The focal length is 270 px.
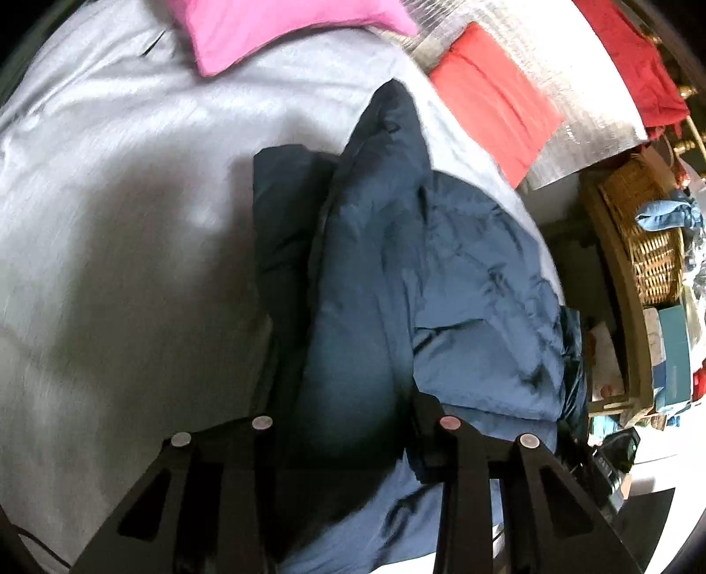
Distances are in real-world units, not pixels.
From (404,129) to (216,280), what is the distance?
147mm

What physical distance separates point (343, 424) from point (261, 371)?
0.09 metres

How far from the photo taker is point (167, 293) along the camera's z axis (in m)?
0.14

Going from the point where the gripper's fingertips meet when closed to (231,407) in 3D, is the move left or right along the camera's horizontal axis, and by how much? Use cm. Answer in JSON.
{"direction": "left", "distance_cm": 7.1}

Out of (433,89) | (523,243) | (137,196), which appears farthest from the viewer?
(433,89)

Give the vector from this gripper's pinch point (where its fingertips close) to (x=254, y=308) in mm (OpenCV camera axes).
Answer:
(-62, -31, 35)

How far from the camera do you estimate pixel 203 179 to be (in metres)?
0.16

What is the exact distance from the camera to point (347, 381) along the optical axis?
3.65 inches

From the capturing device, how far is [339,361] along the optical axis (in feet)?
0.31

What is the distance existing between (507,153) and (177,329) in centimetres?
79.3

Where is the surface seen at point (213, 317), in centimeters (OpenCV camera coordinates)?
(-8.4, 0.9, 14.8)

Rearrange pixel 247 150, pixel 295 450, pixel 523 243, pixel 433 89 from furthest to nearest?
pixel 433 89 > pixel 523 243 > pixel 247 150 > pixel 295 450

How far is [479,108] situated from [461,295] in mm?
625

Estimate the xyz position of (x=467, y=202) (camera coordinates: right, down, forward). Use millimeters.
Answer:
(97, -85, 205)

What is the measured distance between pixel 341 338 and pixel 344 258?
3.3cm

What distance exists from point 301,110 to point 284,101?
0.072 feet

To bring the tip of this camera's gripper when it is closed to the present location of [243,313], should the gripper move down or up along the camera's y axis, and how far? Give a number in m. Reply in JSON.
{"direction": "up", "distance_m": 0.028}

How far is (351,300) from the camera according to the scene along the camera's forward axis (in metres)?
0.11

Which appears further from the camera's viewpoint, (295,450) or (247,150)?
(247,150)

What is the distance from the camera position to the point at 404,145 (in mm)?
133

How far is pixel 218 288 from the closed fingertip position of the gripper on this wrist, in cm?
9.7

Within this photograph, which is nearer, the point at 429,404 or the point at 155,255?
the point at 429,404

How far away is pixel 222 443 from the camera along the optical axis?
0.07m

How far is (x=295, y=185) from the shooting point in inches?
5.99

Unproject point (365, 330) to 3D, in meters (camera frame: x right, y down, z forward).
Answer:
(0.005, 0.011, 0.104)

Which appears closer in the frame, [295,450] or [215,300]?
[295,450]

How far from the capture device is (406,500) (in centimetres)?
11.8
